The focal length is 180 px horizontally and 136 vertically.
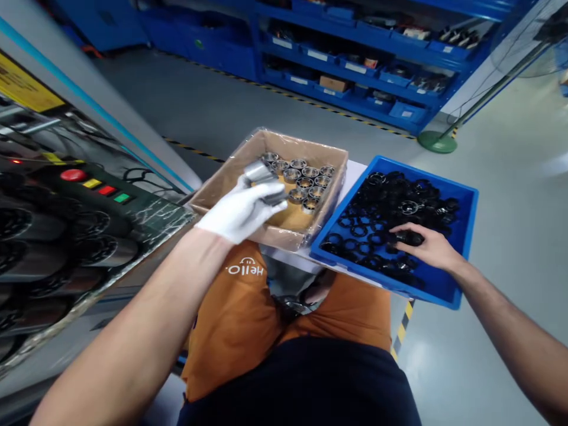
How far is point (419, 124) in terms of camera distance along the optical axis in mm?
1669

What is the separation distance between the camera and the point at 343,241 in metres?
0.49

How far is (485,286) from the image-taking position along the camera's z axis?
0.25 meters

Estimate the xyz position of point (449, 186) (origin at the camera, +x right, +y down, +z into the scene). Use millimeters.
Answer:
(456, -98, 440)

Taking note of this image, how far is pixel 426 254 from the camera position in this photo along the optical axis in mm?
313

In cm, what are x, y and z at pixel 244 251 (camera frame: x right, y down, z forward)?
(-9.1, 12.2, 46.5)

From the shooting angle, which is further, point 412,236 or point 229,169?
point 229,169

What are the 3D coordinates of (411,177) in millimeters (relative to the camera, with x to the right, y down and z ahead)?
(358, -134, 467)

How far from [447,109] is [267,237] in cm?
249.1

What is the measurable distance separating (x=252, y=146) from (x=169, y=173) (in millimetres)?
214

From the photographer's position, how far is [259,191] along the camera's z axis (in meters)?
0.25

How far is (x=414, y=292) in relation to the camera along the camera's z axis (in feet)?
1.03

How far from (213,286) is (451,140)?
265.9 centimetres

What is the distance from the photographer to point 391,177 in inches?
18.84

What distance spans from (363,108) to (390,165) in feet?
6.16

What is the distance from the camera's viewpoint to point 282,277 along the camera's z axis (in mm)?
1127

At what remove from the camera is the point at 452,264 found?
0.29 metres

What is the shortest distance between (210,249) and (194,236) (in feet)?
0.10

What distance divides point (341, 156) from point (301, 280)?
980 millimetres
